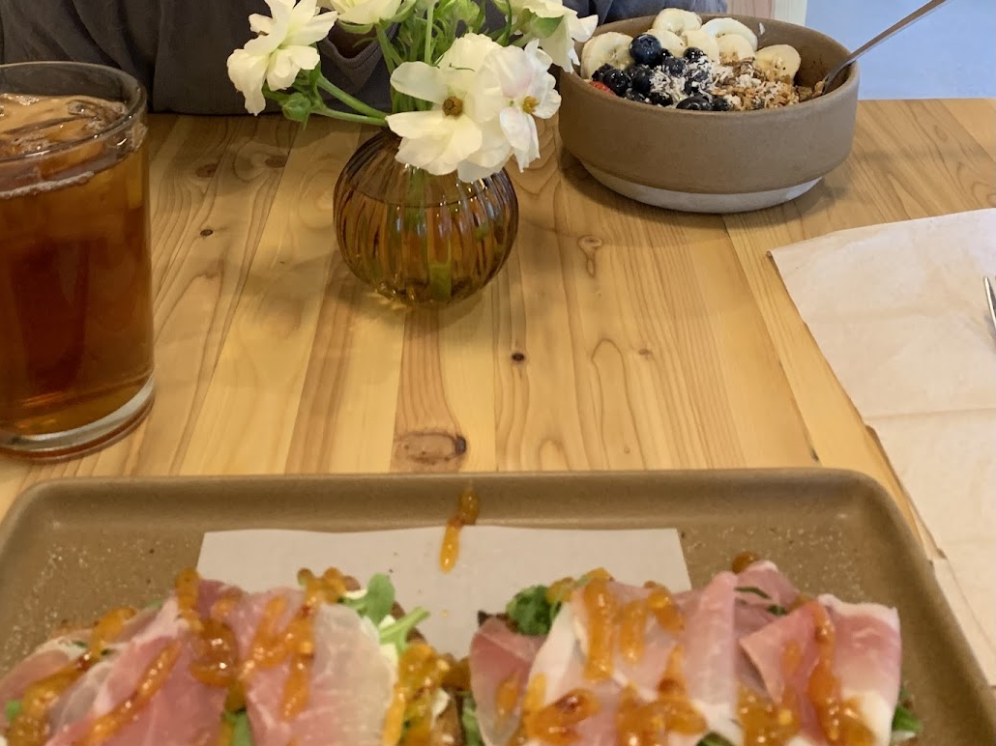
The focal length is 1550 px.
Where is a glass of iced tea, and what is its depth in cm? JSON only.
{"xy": [31, 244], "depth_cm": 52.9}
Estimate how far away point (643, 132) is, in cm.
69.0
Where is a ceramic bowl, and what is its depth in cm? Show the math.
Location: (717, 137)
Endpoints: (568, 149), (853, 119)
Span in the image = √((853 − 568)² + (149 − 119)²) = 287 px
Actual span ≈ 12.8 cm
Depth = focal length × actual span / span in the image = 1550 × 12.8 / 287 = 69.1 cm
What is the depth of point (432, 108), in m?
0.576
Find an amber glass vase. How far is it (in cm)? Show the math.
Location: (421, 227)
Endpoints: (335, 194), (507, 257)
Span in the image = √((507 − 335)² + (257 − 194)²) = 183 px
Actual span ≈ 7.5 cm
Depth = focal length × actual span / span in the image = 1550 × 7.5 / 183 = 63.5 cm
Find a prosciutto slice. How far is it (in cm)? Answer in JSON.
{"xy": [330, 704], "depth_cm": 45.0}
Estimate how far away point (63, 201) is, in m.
0.526
